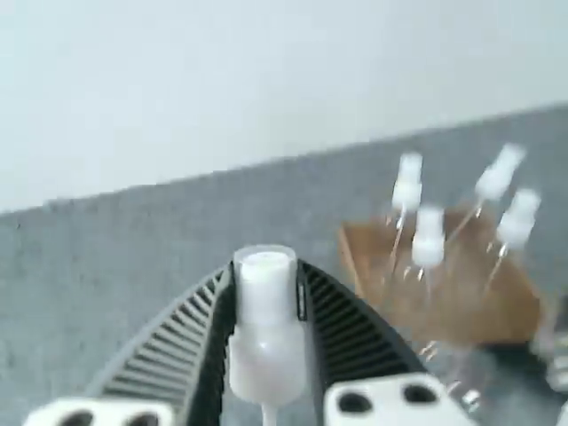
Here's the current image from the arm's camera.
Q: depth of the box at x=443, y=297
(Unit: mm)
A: Roughly 411 mm.
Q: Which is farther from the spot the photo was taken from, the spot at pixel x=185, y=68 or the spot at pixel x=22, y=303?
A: The spot at pixel x=185, y=68.
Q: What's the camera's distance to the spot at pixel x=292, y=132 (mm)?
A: Roughly 546 mm.
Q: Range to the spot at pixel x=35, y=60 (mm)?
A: Roughly 420 mm.
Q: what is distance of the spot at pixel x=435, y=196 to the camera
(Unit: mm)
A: Roughly 494 mm.
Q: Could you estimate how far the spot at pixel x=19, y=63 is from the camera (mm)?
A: Roughly 418 mm.
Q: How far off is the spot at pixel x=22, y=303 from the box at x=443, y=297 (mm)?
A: Roughly 418 mm.
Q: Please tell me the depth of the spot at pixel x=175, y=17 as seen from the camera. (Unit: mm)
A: Roughly 413 mm.
